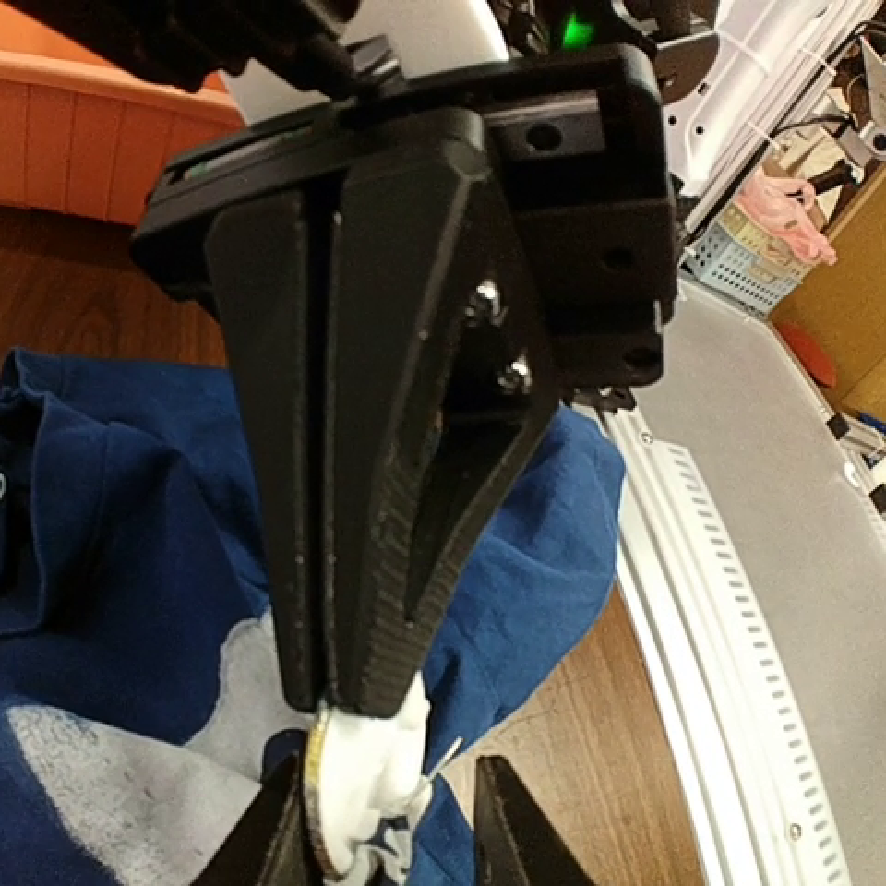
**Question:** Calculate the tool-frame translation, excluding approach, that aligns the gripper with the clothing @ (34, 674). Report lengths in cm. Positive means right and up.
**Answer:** (-9.9, -2.7)

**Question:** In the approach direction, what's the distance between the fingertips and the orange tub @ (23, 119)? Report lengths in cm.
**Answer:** 22.7

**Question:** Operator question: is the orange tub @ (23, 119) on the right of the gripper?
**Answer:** no

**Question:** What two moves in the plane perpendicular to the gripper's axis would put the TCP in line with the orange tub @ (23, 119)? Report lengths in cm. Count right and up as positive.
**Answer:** (-18.7, 14.3)

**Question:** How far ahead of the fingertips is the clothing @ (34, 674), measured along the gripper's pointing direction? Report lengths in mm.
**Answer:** 44

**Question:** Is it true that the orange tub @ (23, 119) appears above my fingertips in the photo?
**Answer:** yes

